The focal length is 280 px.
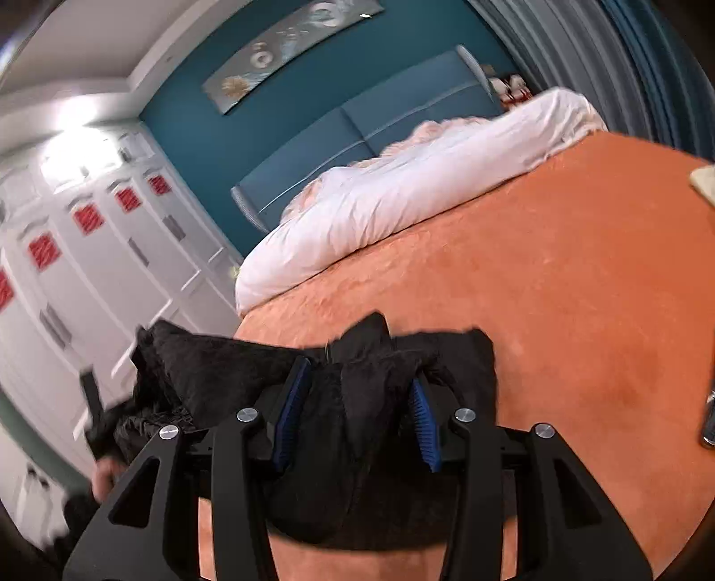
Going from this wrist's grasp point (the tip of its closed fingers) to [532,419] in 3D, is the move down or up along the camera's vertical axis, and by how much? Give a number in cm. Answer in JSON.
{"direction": "down", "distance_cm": 10.8}

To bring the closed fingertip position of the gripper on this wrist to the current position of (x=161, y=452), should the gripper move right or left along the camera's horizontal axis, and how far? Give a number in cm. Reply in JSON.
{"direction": "left", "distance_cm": 5.8}

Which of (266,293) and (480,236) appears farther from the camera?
(266,293)

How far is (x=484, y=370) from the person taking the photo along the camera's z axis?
0.914 feet

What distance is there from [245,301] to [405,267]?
32.88 inches

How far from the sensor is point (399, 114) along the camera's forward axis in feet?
4.83

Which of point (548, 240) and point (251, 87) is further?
point (251, 87)

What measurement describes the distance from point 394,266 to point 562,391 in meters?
0.56

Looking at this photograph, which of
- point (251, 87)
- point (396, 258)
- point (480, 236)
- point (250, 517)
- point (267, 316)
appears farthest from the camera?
point (251, 87)

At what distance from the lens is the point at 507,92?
132.3 cm

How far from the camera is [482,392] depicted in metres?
0.26

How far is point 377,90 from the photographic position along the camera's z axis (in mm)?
1446

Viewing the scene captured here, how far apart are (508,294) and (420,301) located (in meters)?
0.19

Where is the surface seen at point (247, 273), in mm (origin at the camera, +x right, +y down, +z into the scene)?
(-487, -89, 1186)

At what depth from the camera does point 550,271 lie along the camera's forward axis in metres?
0.38

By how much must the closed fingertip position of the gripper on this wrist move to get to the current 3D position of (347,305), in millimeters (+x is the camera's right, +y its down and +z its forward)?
(-19, -3, 603)

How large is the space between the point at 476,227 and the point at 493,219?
0.05 m

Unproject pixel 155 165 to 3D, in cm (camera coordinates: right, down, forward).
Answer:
(-168.9, -108.2, 169.5)

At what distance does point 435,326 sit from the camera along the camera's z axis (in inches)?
18.54

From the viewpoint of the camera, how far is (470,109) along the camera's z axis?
4.432 feet

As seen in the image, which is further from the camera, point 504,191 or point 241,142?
point 241,142

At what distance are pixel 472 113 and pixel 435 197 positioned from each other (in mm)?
1113

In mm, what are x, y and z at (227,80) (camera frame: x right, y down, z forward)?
(-995, -1660, 1500)

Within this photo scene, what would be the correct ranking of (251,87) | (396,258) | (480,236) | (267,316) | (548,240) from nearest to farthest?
(548,240) → (480,236) → (396,258) → (267,316) → (251,87)

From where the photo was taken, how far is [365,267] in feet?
2.83

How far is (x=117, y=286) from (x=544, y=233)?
1.91 m

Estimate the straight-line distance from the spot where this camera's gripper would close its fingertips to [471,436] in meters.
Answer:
0.07
